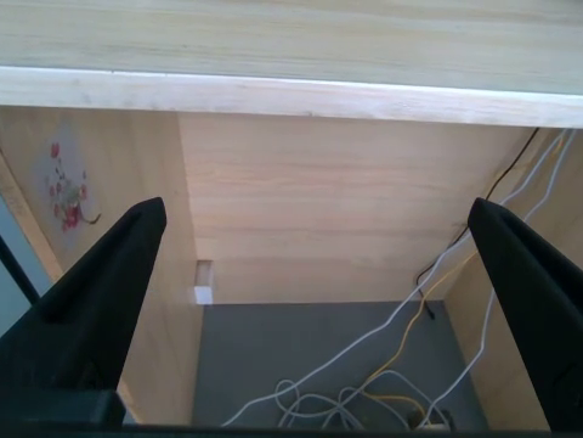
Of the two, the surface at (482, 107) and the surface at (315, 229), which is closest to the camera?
surface at (482, 107)
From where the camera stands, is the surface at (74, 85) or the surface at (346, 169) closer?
surface at (74, 85)
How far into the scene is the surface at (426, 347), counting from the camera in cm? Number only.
114.0
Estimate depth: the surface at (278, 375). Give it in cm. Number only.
105.2
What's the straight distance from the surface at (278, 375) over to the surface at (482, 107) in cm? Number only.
100.4
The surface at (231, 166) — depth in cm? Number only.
82.2
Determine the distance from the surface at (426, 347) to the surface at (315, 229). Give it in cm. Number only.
50.3
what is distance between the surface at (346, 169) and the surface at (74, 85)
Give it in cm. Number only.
73.1
